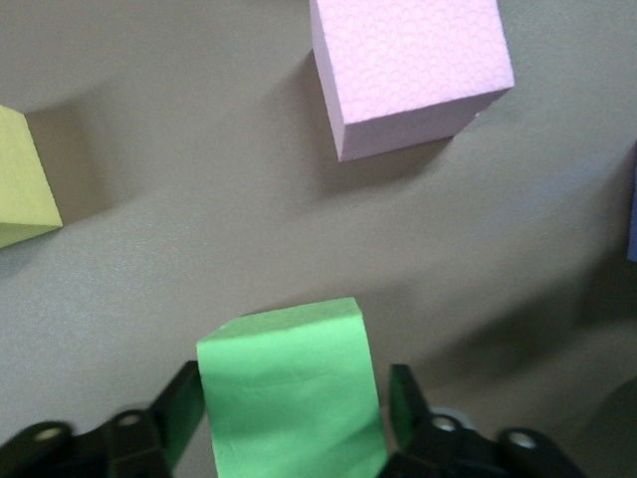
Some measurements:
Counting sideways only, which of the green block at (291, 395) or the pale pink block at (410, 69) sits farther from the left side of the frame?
the pale pink block
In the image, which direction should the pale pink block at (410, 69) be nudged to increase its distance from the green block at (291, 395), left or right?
right
